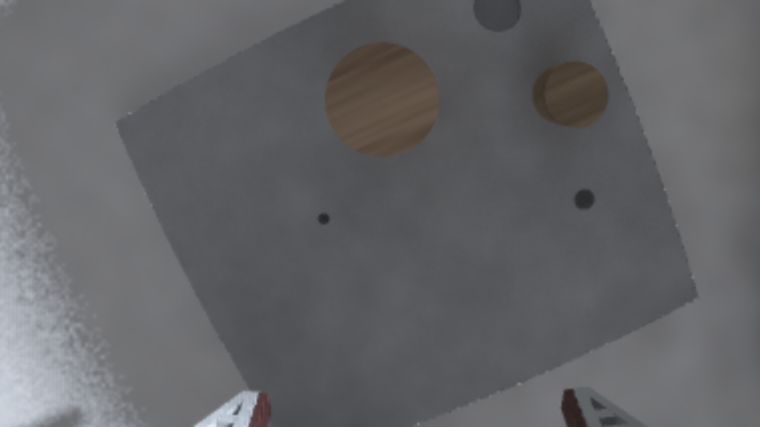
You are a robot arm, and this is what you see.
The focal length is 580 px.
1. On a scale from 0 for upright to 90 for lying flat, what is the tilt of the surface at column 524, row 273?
90°
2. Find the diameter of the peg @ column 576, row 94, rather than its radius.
2cm
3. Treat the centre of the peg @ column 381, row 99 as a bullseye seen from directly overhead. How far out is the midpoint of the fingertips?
7cm
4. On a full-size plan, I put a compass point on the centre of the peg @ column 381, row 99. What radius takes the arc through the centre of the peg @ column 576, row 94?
6cm
